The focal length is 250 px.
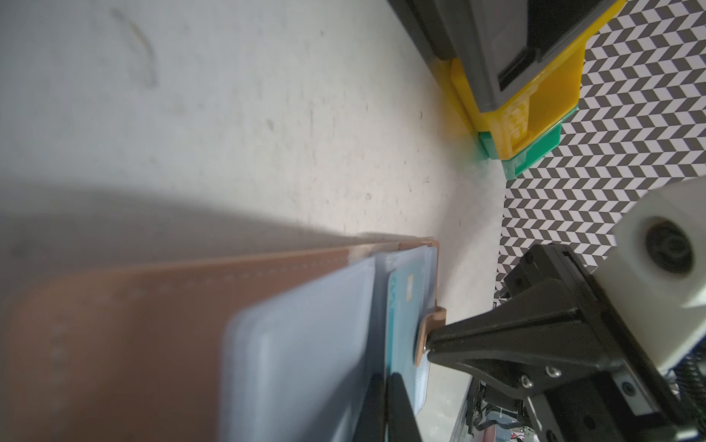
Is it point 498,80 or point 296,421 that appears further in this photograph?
point 498,80

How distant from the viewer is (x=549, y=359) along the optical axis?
109mm

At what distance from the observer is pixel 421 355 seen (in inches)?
5.26

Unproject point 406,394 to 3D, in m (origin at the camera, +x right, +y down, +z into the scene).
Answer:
(0.017, 0.051, 0.076)

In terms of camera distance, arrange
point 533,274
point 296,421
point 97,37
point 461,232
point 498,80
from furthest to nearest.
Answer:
point 461,232
point 533,274
point 498,80
point 296,421
point 97,37

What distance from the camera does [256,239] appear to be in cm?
5.4

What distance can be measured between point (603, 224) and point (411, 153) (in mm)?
768

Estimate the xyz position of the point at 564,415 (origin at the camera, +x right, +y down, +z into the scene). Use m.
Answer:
(0.120, 0.103, 0.130)

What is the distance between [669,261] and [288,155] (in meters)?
0.142

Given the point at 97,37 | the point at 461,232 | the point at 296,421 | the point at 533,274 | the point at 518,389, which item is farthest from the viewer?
the point at 461,232

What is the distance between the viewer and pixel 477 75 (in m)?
0.103

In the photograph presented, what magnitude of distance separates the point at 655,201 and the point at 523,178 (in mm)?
692

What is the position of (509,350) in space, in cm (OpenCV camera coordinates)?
(7.5, 5.9, 11.5)

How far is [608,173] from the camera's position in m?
0.577

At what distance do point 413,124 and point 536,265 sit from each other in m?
0.118

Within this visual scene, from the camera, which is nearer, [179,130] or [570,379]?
[179,130]

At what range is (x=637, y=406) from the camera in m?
0.103

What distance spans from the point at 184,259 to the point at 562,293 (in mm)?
161

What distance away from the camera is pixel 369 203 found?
9.0 centimetres

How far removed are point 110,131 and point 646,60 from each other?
2.904 ft

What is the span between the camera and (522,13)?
0.090m

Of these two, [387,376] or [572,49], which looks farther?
[572,49]

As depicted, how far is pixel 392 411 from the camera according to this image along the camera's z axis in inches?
2.67
